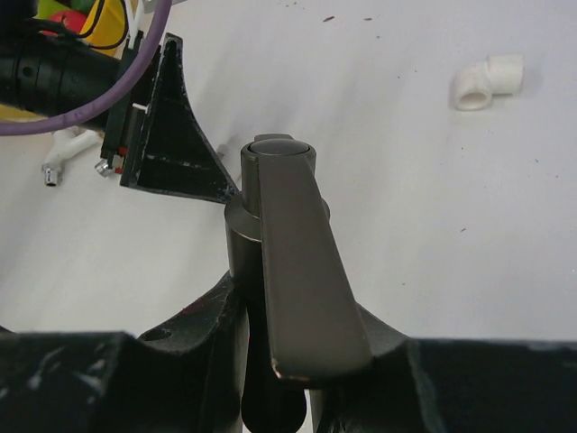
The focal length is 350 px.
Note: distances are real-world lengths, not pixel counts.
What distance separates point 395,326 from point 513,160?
0.631 ft

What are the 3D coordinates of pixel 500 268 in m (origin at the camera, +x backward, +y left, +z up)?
(-0.300, -0.182, -0.042)

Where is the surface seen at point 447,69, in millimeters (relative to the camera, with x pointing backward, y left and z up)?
(-385, -175, 166)

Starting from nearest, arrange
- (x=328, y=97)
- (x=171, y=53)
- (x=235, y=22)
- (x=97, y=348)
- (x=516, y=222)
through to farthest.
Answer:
(x=97, y=348) < (x=171, y=53) < (x=516, y=222) < (x=328, y=97) < (x=235, y=22)

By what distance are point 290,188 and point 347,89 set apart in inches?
14.68

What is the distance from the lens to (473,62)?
1.246 ft

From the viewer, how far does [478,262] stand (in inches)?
12.05

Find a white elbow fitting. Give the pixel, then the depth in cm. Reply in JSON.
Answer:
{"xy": [487, 80], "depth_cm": 33.2}

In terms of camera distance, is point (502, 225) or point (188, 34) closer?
point (502, 225)

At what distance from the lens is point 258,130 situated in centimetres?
42.6

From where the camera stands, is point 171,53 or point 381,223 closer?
point 171,53

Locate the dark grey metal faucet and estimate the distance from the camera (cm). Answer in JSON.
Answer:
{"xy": [294, 244], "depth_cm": 6.4}

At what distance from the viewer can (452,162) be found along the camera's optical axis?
345 millimetres

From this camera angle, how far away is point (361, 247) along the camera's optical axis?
0.34 metres

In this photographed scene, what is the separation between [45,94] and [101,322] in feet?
0.85

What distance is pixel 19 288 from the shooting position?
17.35 inches

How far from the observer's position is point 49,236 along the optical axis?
1.504 ft

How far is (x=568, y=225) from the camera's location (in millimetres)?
297

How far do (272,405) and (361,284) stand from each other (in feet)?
0.77
